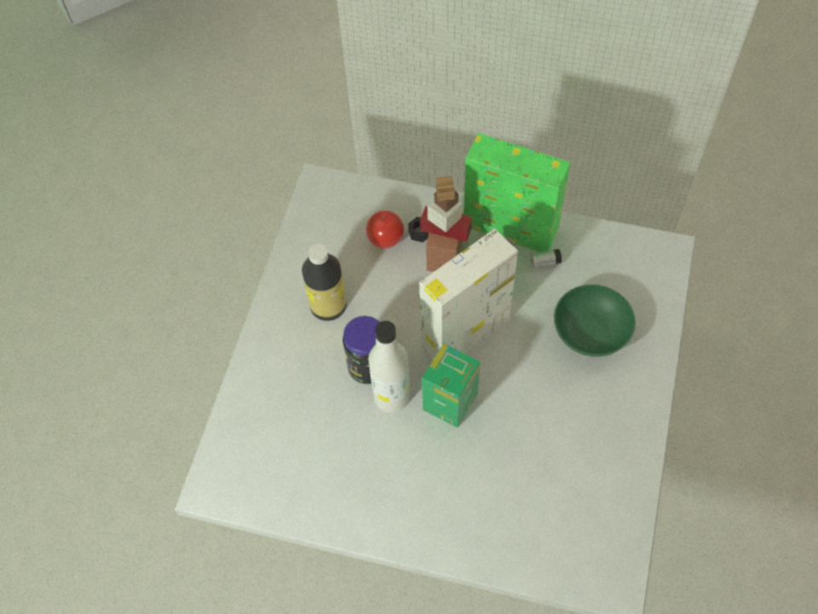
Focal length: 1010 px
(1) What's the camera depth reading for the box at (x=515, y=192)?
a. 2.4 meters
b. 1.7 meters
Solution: b.
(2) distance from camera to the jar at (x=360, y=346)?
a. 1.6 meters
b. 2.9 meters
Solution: a.
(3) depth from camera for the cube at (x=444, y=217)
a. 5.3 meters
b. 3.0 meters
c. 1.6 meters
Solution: c.
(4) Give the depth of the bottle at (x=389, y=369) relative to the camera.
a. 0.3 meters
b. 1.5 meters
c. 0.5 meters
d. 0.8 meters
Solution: b.
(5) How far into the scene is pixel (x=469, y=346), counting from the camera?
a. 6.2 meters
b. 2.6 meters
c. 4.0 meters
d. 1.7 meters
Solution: d.
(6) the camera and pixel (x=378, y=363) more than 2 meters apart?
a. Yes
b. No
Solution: b.
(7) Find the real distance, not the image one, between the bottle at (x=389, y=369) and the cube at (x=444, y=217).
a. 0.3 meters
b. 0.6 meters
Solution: a.
